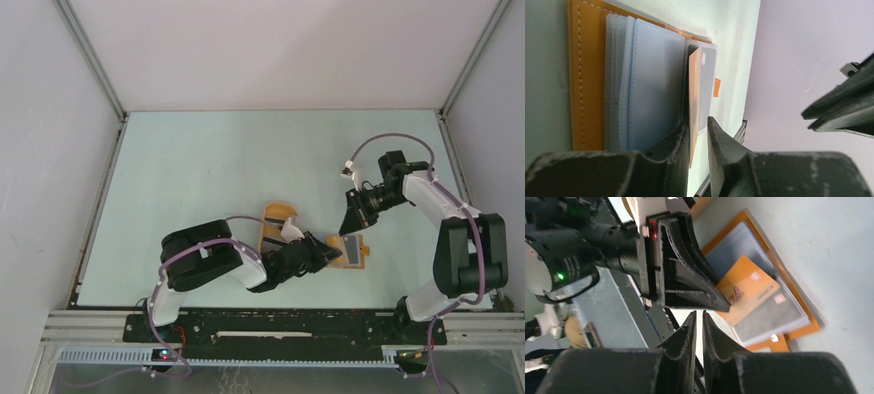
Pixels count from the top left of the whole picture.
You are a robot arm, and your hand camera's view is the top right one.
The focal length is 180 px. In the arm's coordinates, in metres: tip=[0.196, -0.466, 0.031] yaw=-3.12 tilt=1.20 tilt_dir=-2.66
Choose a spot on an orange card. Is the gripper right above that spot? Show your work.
Orange card: pixel (694, 81)
Going straight down, the gripper lands at: (675, 114)
Gap right in the image ≈ 0.007 m
Gap up in the image ≈ 0.031 m
Image right, in the arm's axes = (cos(yaw), sin(yaw)) = (cos(-3.12), sin(-3.12)) = (-1.000, -0.022)
Image up, in the arm's axes = (-sin(yaw), cos(yaw)) = (0.022, -1.000)
Move = gap right × image right + gap up × image up = 0.007 × (-1.000, -0.022) + 0.031 × (0.022, -1.000) = (-0.006, -0.031) m
Goal = tip + move = (0.196, -0.466) + (-0.006, -0.031) = (0.190, -0.497) m
Length of the move = √((-0.006)² + (-0.031)²) = 0.032 m
Lined up (within 0.02 m)? 0.032 ≥ 0.02, so no
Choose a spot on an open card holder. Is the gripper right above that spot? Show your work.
Open card holder: pixel (587, 81)
Going straight down, the gripper lands at: (675, 114)
Gap right in the image ≈ -0.070 m
Gap up in the image ≈ 0.056 m
Image right, in the arm's axes = (cos(yaw), sin(yaw)) = (cos(-3.12), sin(-3.12)) = (-1.000, -0.022)
Image up, in the arm's axes = (-sin(yaw), cos(yaw)) = (0.022, -1.000)
Move = gap right × image right + gap up × image up = -0.070 × (-1.000, -0.022) + 0.056 × (0.022, -1.000) = (0.071, -0.054) m
Goal = tip + move = (0.196, -0.466) + (0.071, -0.054) = (0.267, -0.520) m
Length of the move = √(0.071² + (-0.054)²) = 0.089 m
Lined up (within 0.02 m)? 0.089 ≥ 0.02, so no
